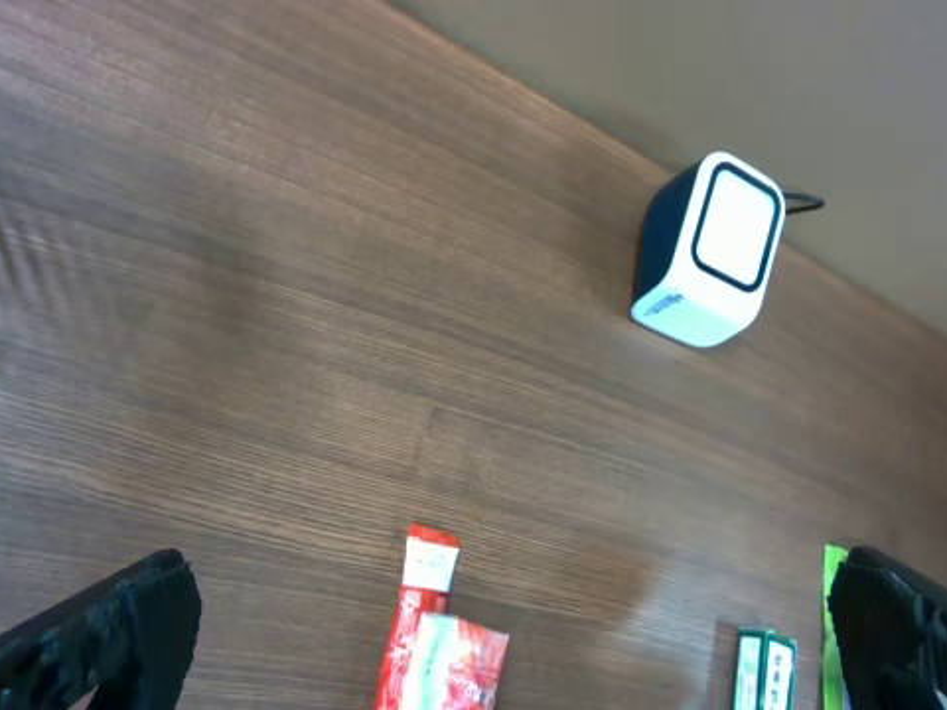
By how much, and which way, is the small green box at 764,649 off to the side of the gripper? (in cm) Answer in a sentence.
Lining my fingers up with the small green box at 764,649 takes a sideways move of 17.7 centimetres right.
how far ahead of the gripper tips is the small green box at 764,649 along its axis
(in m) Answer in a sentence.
The fingertips would draw level with the small green box at 764,649 after a forward move of 0.248 metres.
